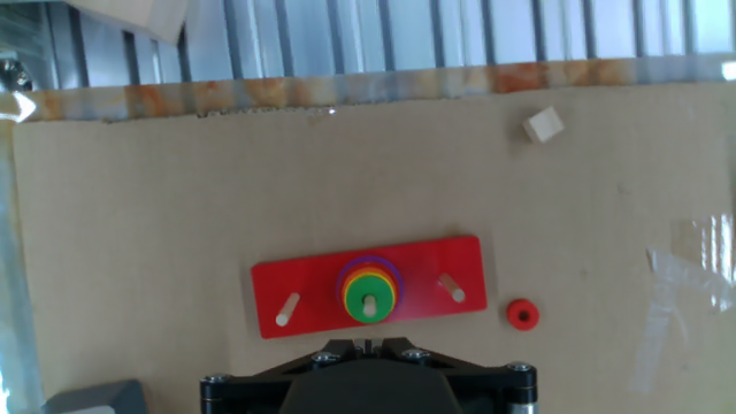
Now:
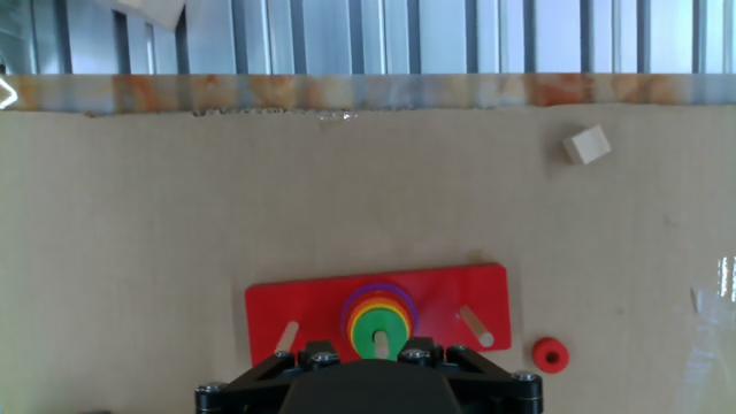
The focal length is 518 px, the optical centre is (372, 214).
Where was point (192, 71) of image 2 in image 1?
[194, 79]
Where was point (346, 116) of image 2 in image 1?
[332, 111]
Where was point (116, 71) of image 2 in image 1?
[128, 83]
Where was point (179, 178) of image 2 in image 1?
[188, 174]
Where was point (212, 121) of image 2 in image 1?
[214, 121]
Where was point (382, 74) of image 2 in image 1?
[360, 72]
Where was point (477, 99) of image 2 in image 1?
[445, 90]
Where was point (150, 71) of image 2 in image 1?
[157, 81]
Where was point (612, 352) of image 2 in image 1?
[578, 308]
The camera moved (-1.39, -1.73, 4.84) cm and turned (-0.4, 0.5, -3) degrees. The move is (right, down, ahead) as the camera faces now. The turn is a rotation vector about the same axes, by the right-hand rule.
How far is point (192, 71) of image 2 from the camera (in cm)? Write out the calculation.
In image 1: (194, 79)
Lens distortion: small
With the camera's turn undone = (194, 79) rotated by (0.4, -0.5, 3) degrees = (196, 65)
Parallax in y = 65 - 71 = -6 px, too small to triangulate
Depth by eye ≈ 35.9 cm
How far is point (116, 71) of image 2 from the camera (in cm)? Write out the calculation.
In image 1: (128, 83)
Lens distortion: small
With the camera's turn undone = (128, 83) rotated by (0.4, -0.5, 3) degrees = (129, 66)
Parallax in x = 129 - 116 = 13 px
Pixels from centre = 129 - 372 = -243 px
Depth = (focal length * move right - pixels from centre * move ahead) / parallax = (518 * (-1.39) - (-243) * 4.84) / 13 = (-720.02 - (-1176.12)) / 13 = 456.1 / 13 = 35.1 cm
